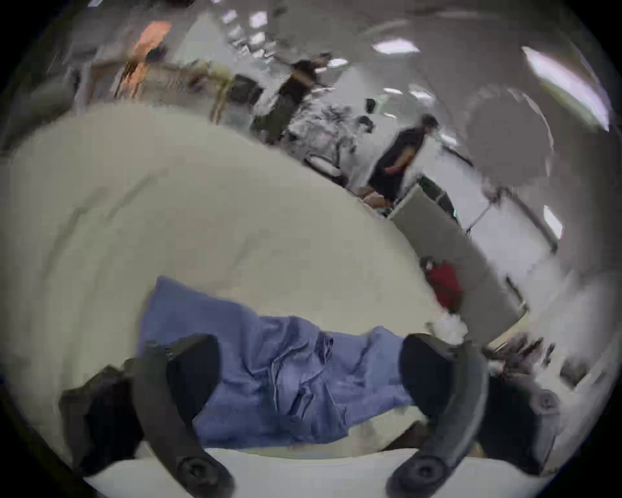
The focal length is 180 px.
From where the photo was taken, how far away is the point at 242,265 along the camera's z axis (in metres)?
0.241

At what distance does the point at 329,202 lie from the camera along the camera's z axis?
692 mm

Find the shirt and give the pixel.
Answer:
(269, 377)

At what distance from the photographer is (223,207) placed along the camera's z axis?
0.289 metres

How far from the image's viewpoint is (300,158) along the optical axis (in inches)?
115.17

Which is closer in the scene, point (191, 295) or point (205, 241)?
point (191, 295)

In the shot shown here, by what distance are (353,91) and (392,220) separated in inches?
210.46

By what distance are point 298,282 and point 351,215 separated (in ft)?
1.816

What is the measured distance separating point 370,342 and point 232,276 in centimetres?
25.8

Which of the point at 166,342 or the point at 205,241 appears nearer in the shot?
the point at 166,342

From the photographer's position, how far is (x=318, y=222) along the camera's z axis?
1.631 feet

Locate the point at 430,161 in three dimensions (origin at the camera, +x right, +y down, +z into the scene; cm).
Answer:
(187.4, -139.4, 229.1)

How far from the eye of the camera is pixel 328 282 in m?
0.348

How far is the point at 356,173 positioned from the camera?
11.139ft

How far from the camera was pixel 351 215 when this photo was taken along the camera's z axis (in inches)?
30.38

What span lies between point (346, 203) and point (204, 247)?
0.750 metres

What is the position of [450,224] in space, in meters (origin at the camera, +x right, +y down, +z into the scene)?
(0.898, -0.163, 0.960)
